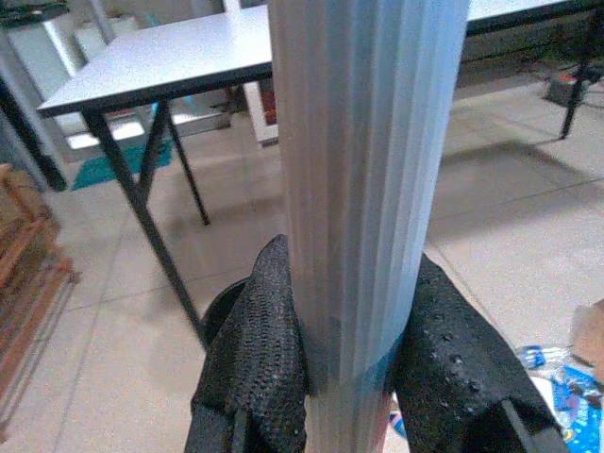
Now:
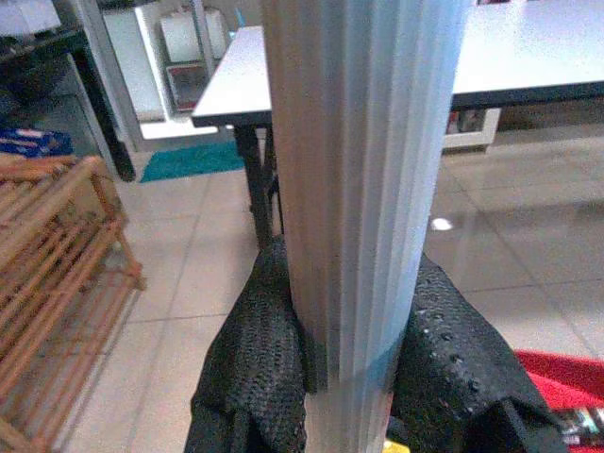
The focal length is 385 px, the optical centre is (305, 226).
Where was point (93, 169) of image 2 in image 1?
[2, 175]
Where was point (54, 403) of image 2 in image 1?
out of view
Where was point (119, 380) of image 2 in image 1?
[56, 360]
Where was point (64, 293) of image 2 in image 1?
out of view
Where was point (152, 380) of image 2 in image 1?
[86, 355]
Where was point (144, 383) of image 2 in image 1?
[80, 358]
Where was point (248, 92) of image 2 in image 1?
[90, 85]
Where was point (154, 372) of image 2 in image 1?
[88, 348]
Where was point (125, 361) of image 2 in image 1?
[62, 344]
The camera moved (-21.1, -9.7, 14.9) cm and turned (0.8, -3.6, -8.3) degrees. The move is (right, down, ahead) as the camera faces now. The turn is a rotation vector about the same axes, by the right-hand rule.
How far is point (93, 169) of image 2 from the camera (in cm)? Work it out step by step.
Same point in image 1: (2, 175)
Lens distortion: small
Without the rotation = (2, 175) rotated by (-0.8, 3.6, 8.3) degrees = (49, 143)
Shift in x = 49 − 93 = -44 px
Pixels from centre = 49 − 305 = -256 px
Depth = (focal length × move right − pixels from centre × move ahead) / shift = (385 × (-21.1) − (-256) × 14.9) / (-44) = (-8123.5 − (-3814.4)) / (-44) = -4309.1 / (-44) = 97.9 cm
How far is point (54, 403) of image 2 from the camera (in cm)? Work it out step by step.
Same point in image 1: out of view, so can't triangulate
Depth by eye ≈ 89.2 cm
